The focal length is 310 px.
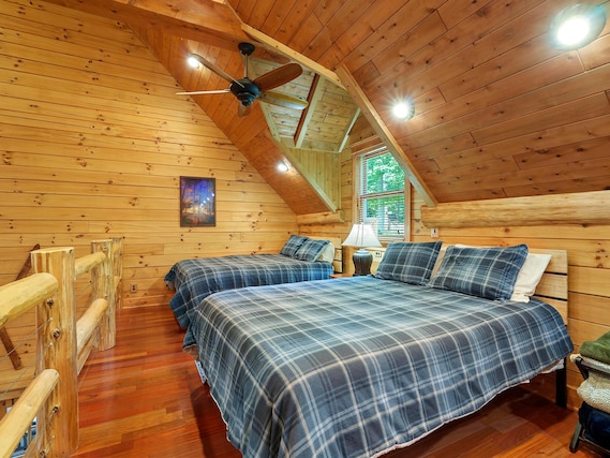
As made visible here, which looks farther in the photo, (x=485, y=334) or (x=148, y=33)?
(x=148, y=33)

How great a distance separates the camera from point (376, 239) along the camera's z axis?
3.22m

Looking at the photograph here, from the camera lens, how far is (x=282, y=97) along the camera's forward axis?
2.79 meters

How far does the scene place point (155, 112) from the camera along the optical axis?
4400 millimetres

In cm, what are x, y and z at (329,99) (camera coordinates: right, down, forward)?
(29, -152, 358)

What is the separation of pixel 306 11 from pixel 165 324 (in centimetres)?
341

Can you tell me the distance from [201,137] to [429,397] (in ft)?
14.8

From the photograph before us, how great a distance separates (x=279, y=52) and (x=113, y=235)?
3.27 m

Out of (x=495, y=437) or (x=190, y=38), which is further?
(x=190, y=38)

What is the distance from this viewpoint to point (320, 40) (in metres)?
2.33

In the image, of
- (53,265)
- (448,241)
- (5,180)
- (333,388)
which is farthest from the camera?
(5,180)

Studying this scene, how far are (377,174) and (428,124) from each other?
1.49 metres

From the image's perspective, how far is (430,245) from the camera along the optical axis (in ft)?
8.62

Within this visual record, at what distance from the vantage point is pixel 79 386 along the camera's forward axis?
2137 mm

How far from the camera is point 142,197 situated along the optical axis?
4335 millimetres

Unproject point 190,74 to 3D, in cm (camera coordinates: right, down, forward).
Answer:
(-152, -204, 403)

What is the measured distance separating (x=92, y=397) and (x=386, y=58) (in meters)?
3.02

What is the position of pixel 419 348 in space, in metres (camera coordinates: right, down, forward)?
(0.50, 0.52, 1.35)

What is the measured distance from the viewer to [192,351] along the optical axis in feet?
6.94

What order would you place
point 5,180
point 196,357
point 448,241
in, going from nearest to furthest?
1. point 196,357
2. point 448,241
3. point 5,180

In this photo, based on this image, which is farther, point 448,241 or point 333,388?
point 448,241

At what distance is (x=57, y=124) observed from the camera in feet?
12.7

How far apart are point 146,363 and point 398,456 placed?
2052 mm
